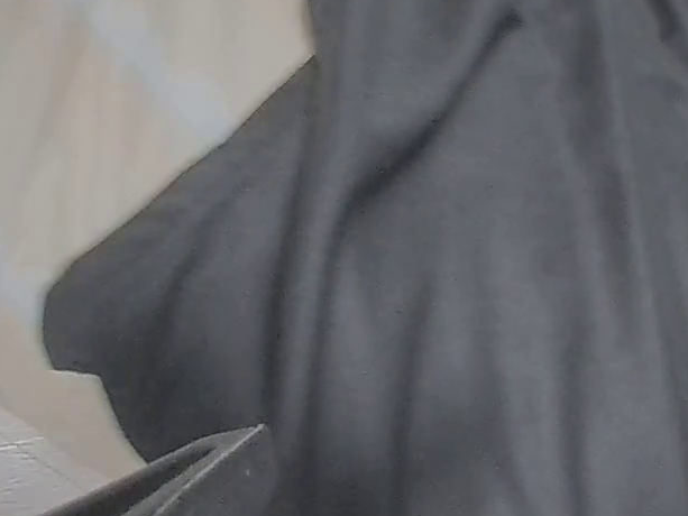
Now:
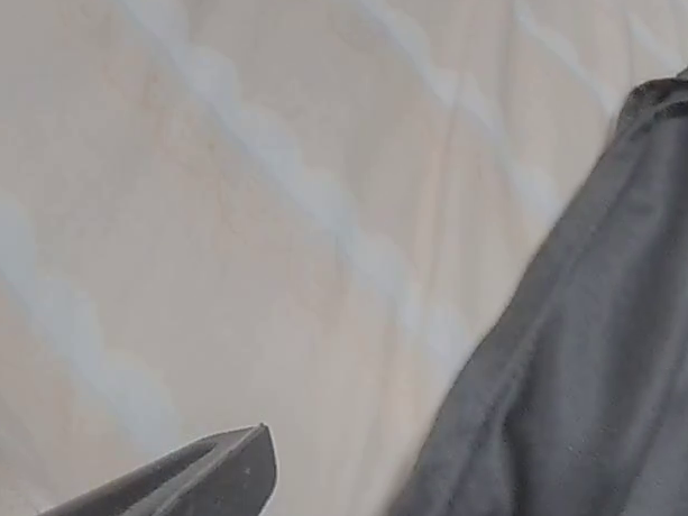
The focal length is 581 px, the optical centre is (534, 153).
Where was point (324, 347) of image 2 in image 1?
[6, 43]
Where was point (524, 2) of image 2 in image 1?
out of view
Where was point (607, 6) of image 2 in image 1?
out of view
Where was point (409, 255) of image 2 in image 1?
out of view
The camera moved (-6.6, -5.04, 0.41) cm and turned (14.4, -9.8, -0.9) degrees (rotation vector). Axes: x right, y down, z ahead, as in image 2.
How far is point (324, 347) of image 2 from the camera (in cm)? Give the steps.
Match in image 1: (6, 43)
Lens distortion: too large to triangulate
Depth by eye ~ 14.9 cm
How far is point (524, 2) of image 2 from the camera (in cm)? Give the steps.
Match in image 1: out of view, so can't triangulate
Depth by eye ~ 28.3 cm
